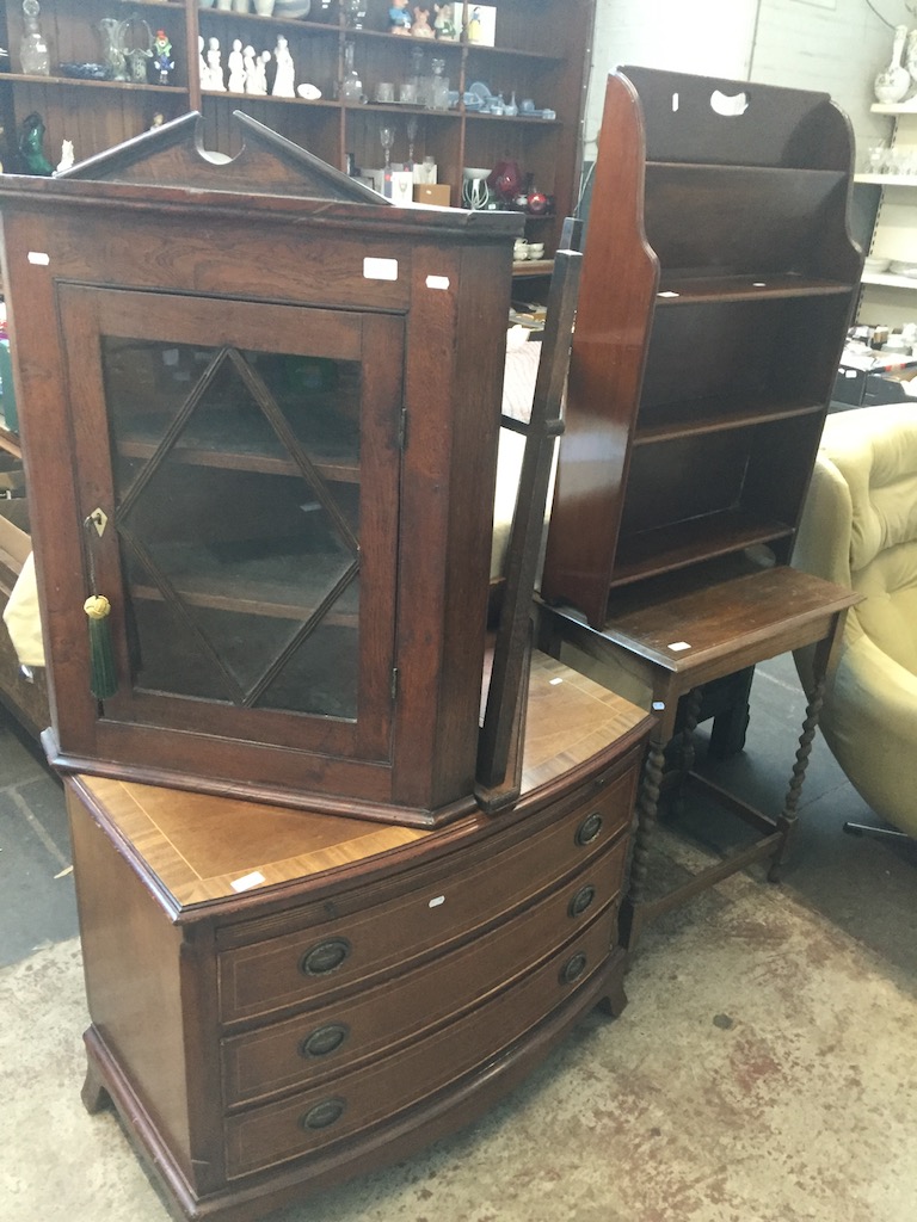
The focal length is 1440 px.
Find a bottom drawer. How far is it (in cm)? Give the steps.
Position in the image: (412, 1065)
Endpoints: (229, 1167), (610, 944)
Span in the image = √((610 - 229)² + (1167 - 944)²) = 441 px
Physical span ≈ 58.7 cm
Distance from the camera = focal length × physical span / span in the image = 1440 × 58.7 / 441 = 191.7 cm
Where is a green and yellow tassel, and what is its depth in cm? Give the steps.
Position in the image: (100, 648)
Endpoints: (97, 594), (104, 699)
Span in the image = √((104 - 97)² + (699 - 594)²) = 105 px
Physical span ≈ 12.5 cm
Distance from the camera = focal length × physical span / span in the image = 1440 × 12.5 / 105 = 171.4 cm
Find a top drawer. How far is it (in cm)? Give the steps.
Position in the image: (417, 914)
Endpoints: (222, 1006), (629, 812)
Span in the image = √((629 - 222)² + (1006 - 812)²) = 451 px
Physical span ≈ 56.6 cm
Distance from the camera = focal length × physical span / span in the image = 1440 × 56.6 / 451 = 180.7 cm
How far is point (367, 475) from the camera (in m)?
1.605
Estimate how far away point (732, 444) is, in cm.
253.6
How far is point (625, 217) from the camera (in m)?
1.999
